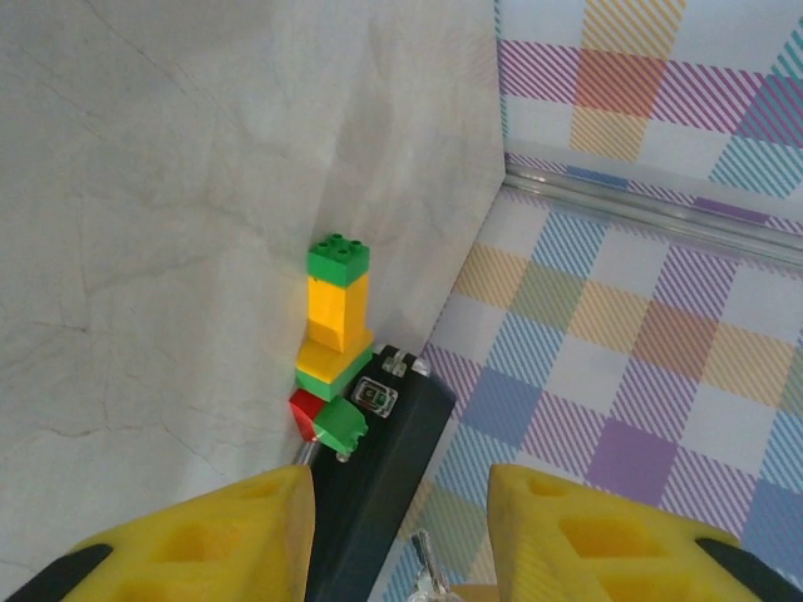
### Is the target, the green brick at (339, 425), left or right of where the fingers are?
Left

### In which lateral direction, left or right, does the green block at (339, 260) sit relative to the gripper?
Left

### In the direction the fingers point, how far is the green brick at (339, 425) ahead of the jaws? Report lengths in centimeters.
24.7 centimeters

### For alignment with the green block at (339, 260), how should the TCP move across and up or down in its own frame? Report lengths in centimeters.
Left: 3.7 centimeters, down: 4.8 centimeters

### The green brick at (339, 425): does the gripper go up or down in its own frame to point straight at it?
Down

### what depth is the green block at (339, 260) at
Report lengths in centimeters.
33.4 centimeters

